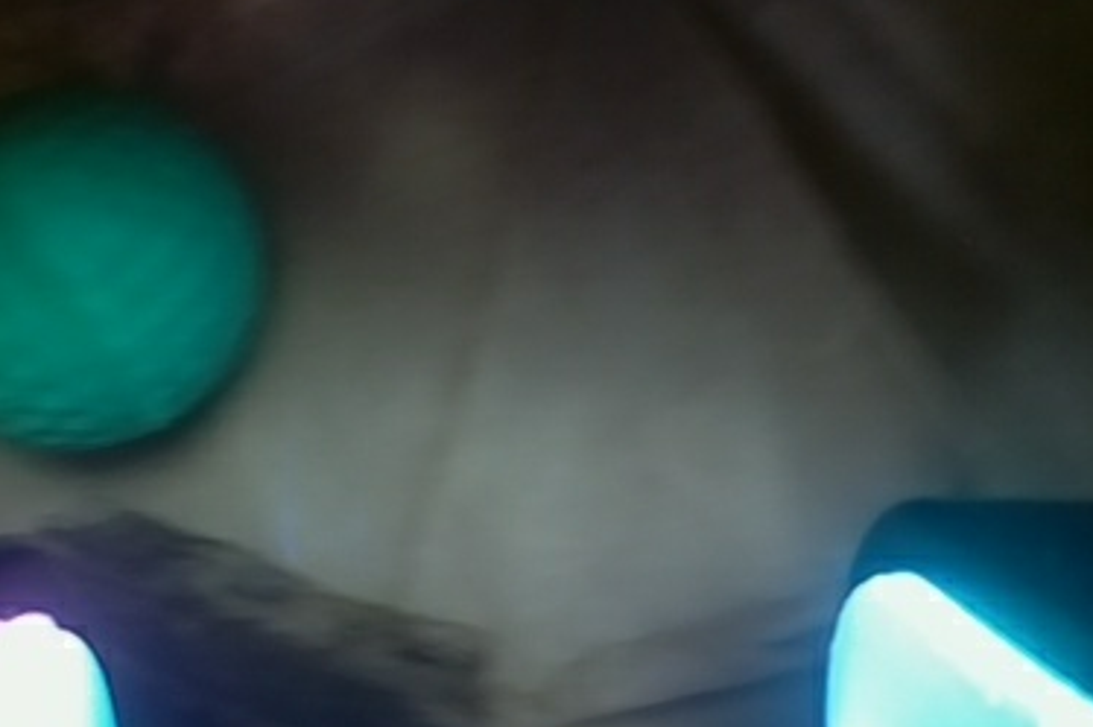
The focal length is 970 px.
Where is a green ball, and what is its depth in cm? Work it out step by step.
Pixel: (74, 258)
Endpoints: (74, 91), (74, 448)
Size in the image = 448 - 91 = 357 px
Actual size ~ 3.7 cm
Distance = focal length * actual size / size in the image = 970 * 3.7 / 357 = 10.1 cm
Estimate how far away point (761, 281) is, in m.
0.113
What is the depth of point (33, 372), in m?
0.093
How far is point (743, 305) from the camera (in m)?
0.113
